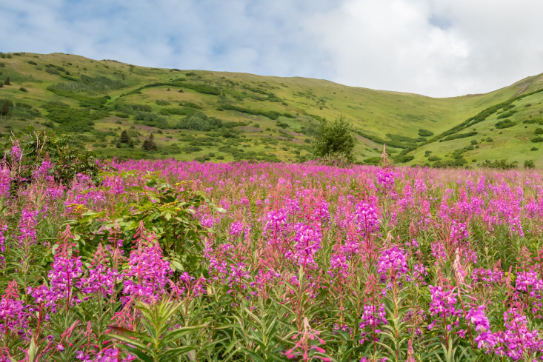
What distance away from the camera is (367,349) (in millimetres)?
3945

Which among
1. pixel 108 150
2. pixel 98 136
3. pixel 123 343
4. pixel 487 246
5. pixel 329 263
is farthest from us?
pixel 98 136

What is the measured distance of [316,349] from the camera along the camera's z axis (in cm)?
305

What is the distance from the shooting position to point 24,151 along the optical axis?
49.0 feet

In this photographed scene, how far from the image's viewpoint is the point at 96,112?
6330 centimetres

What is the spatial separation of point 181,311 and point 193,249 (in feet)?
13.5

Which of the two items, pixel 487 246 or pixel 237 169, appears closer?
pixel 487 246

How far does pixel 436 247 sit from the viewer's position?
18.3 ft

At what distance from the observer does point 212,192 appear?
14.3 metres

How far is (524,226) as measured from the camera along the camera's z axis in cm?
865

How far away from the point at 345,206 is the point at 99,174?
10.1m

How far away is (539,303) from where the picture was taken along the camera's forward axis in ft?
14.6

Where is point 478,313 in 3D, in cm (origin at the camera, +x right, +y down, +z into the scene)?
(170, 108, 301)

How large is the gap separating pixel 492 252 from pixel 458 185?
7.83 metres

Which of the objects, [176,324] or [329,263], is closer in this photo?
[176,324]

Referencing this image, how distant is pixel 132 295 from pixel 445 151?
56524 mm

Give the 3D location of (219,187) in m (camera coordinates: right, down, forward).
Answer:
(-1.55, 0.24, 15.40)

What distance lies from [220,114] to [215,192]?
59.3 m

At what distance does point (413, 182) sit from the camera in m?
14.6

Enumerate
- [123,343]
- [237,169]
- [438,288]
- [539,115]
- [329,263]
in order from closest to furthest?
[123,343], [438,288], [329,263], [237,169], [539,115]

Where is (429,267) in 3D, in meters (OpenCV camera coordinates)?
(2.83, 1.53, 6.71)

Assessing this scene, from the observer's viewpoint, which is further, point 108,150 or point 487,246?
point 108,150

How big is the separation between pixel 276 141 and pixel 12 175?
41775mm
